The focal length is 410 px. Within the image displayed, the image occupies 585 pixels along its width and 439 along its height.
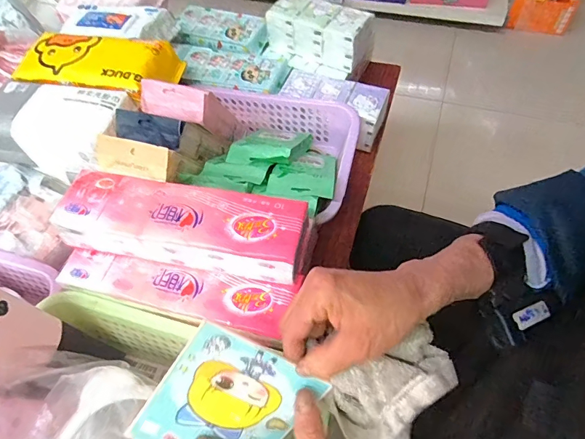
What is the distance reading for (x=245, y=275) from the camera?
1.418 ft

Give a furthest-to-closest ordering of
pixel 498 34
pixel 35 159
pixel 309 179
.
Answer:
pixel 498 34, pixel 35 159, pixel 309 179

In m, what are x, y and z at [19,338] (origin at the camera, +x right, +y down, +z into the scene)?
(-0.255, 0.111, 0.377)

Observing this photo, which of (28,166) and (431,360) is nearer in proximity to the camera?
(431,360)

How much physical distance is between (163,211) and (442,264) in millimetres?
278

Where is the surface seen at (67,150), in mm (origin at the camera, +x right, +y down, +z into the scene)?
(-309, -94, 555)

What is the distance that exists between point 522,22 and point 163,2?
132.5cm

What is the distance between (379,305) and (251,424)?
0.15 metres

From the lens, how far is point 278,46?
70.5 centimetres

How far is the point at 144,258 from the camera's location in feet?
1.47

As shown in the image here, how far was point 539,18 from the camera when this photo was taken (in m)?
1.47

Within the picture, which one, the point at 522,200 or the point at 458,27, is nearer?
the point at 522,200

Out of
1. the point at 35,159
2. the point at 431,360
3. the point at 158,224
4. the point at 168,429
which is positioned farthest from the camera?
the point at 35,159

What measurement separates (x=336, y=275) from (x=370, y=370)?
7.1cm

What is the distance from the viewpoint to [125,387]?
0.37 m

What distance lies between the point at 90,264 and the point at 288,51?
1.557 feet

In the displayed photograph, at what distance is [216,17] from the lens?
76.2 centimetres

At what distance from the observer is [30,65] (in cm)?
59.2

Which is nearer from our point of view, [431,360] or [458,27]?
[431,360]

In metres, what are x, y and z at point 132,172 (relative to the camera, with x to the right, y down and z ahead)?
(-0.183, -0.054, 0.463)

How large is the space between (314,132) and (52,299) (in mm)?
426

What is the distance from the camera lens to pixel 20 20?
0.76 meters

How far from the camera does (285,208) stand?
1.361 ft
